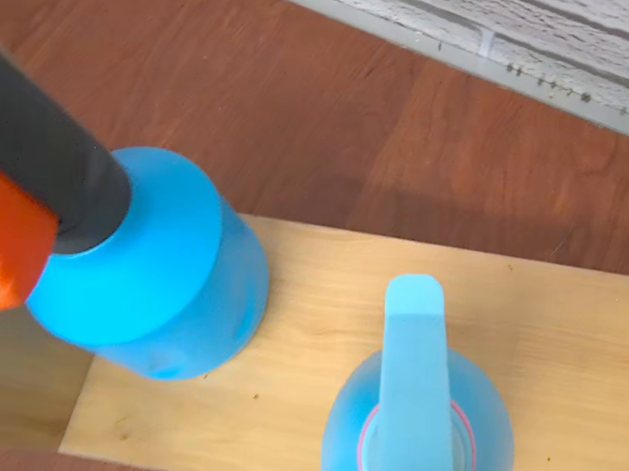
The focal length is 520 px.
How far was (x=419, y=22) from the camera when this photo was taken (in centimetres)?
49.4

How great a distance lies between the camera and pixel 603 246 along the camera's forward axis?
1.268 ft

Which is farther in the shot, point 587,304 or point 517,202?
point 517,202

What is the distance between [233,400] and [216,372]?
19 mm

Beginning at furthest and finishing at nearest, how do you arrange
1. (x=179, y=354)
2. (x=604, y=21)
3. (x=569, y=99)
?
(x=569, y=99) → (x=604, y=21) → (x=179, y=354)

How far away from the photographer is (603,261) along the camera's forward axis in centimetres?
38.2

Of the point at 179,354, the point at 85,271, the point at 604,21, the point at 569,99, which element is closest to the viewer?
the point at 85,271

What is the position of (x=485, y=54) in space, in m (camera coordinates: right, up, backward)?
(0.166, 0.164, -0.480)

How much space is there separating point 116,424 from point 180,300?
122 mm

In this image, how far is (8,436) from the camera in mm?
299

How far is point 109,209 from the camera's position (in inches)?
8.85

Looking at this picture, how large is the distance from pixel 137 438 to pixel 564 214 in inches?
13.30

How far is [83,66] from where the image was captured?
553 mm

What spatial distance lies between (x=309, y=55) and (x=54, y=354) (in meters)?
0.324

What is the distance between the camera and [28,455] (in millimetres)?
420

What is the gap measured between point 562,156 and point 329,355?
0.262 m

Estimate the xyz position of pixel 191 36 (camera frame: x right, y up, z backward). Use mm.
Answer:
(-114, 184, -544)

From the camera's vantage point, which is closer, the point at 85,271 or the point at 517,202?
the point at 85,271

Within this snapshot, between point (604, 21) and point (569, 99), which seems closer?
point (604, 21)

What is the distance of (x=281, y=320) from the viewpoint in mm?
338

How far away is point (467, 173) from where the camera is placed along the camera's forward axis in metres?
0.434

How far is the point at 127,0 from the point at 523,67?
0.404 meters

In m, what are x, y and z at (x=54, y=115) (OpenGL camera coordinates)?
(-0.084, 0.038, -0.196)
